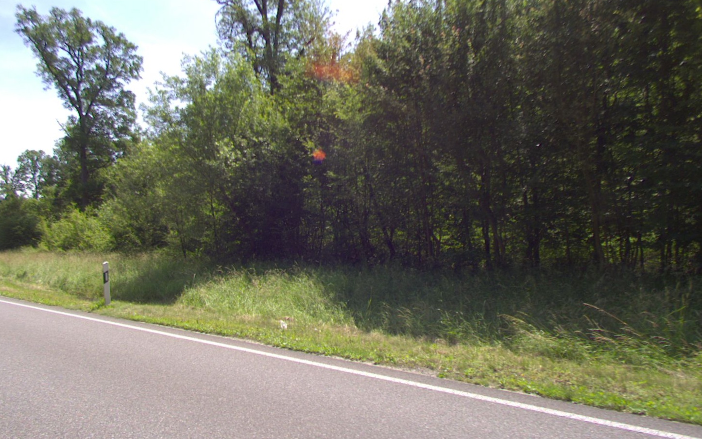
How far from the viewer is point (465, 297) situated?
969cm

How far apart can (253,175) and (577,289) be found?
37.7 feet

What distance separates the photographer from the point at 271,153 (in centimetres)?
1726

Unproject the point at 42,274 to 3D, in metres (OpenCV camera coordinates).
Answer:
(-14.66, 2.52, 21.59)

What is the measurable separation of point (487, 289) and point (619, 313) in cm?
290

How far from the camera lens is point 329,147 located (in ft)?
53.5

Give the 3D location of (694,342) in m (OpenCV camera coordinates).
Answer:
(4.27, 1.50, 6.53)

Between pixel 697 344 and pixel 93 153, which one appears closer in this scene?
pixel 697 344

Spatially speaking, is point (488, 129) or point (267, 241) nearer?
point (488, 129)

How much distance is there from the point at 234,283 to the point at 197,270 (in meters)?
4.29

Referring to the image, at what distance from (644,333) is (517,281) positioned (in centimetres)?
303

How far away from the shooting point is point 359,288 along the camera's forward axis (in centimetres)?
1151

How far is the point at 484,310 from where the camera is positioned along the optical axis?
30.4 ft

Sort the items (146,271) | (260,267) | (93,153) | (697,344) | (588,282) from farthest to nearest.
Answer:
(93,153)
(146,271)
(260,267)
(588,282)
(697,344)

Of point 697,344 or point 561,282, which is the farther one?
point 561,282

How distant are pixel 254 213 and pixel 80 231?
18.5 m

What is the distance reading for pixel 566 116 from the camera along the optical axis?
11.7m

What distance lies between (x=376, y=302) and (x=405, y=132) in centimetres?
453

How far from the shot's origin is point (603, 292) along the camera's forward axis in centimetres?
957

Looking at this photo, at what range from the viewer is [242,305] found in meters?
10.9

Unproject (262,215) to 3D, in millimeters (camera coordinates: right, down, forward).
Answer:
(-3496, -151, 18755)

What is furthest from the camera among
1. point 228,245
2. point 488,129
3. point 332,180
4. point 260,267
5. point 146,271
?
point 228,245

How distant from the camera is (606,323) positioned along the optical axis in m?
7.89
